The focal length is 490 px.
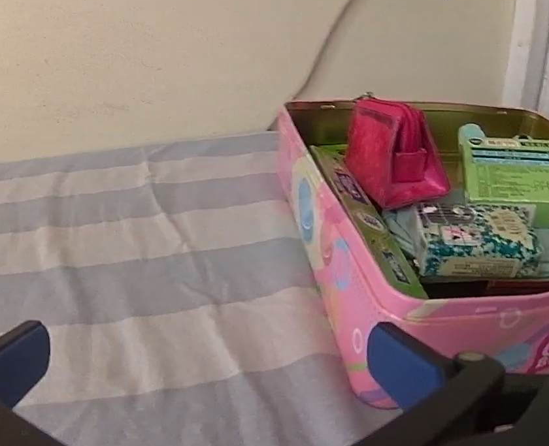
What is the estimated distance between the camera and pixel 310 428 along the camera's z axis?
0.224 metres

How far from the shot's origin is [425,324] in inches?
8.05

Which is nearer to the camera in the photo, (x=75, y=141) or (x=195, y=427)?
(x=195, y=427)

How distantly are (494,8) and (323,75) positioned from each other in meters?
0.326

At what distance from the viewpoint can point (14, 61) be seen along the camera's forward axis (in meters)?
0.455

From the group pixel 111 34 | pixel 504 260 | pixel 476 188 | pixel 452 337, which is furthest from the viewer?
pixel 111 34

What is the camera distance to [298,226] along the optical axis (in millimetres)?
381

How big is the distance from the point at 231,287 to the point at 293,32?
1.214 feet

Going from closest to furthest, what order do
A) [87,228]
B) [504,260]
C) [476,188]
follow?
[504,260] → [476,188] → [87,228]

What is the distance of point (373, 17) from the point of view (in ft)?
1.943

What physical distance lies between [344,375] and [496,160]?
0.192 m

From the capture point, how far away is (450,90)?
698 millimetres

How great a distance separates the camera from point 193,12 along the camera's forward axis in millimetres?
506

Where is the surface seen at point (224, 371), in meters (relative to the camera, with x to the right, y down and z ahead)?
(-0.025, 0.080, 0.254)

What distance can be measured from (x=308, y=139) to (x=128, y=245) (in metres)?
0.213

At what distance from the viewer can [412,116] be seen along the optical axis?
313mm

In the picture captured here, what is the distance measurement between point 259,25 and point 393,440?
0.543m

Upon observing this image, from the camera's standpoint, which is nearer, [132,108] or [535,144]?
[535,144]

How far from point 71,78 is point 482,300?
468 mm

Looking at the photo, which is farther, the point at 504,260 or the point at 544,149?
the point at 544,149

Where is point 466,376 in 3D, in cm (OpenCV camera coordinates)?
(3.9, 3.0, 8.9)

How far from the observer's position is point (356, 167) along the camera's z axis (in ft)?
1.211

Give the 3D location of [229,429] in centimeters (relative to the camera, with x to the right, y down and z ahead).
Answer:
(-2.0, 9.9, 22.0)
